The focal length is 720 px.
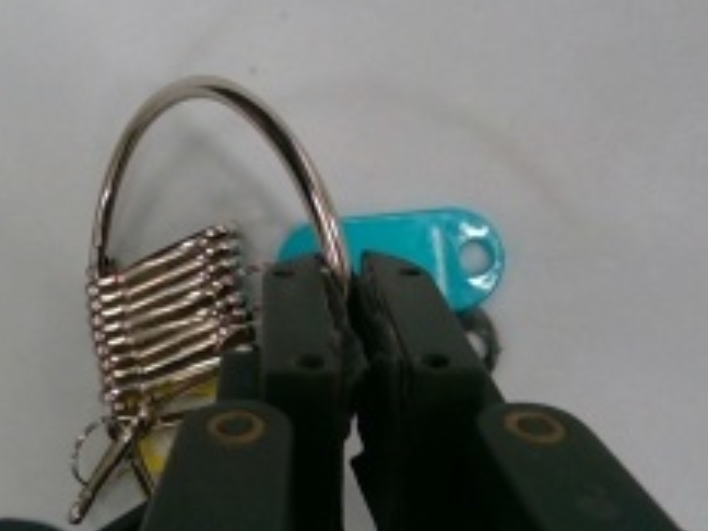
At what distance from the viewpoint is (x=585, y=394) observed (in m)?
0.16

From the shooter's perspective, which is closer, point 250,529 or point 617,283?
point 250,529

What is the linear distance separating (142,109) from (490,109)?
76mm

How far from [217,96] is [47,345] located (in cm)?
7.4

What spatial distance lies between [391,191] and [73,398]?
0.302ft

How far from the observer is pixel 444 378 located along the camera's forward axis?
79 millimetres

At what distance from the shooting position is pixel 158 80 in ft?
0.52

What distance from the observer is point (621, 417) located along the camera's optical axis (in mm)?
161

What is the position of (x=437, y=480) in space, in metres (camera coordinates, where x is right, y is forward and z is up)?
(0.009, 0.079, -0.024)

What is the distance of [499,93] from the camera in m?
0.15

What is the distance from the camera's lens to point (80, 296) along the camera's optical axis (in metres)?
0.17

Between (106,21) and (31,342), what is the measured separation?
79 millimetres

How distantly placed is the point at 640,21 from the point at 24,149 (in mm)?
139

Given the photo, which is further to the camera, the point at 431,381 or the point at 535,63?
the point at 535,63

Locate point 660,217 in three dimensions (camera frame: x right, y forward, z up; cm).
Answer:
(6.4, 15.6, 1.0)

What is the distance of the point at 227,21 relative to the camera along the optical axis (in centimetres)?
15.7

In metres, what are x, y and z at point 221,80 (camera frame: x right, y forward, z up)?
(-0.029, 0.154, 0.040)

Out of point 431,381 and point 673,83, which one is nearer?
point 431,381

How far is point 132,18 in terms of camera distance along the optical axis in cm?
15.8

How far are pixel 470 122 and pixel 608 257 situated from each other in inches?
1.61

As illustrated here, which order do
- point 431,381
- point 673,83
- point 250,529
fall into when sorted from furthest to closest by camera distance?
point 673,83 → point 431,381 → point 250,529

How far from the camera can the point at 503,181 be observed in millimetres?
157

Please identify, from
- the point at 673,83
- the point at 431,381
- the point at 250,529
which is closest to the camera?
the point at 250,529
